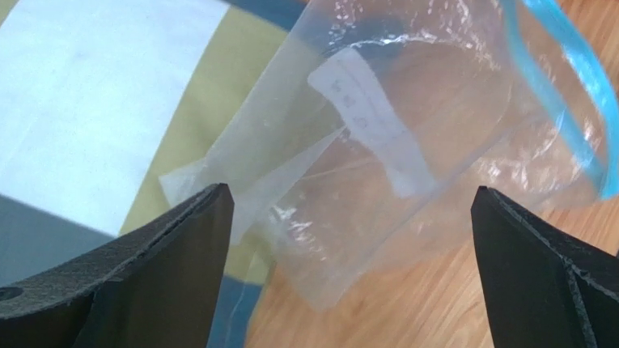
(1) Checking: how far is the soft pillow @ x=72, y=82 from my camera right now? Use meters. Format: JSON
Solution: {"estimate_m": 0.373}
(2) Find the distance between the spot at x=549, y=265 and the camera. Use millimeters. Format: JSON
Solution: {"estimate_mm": 90}
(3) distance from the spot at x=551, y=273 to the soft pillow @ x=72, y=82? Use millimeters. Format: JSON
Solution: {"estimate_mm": 360}
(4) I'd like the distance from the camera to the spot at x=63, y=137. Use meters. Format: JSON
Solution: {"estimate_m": 0.362}
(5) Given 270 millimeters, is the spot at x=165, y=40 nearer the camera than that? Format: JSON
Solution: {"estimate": false}
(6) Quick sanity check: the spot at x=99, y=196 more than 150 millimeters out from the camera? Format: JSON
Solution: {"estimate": true}
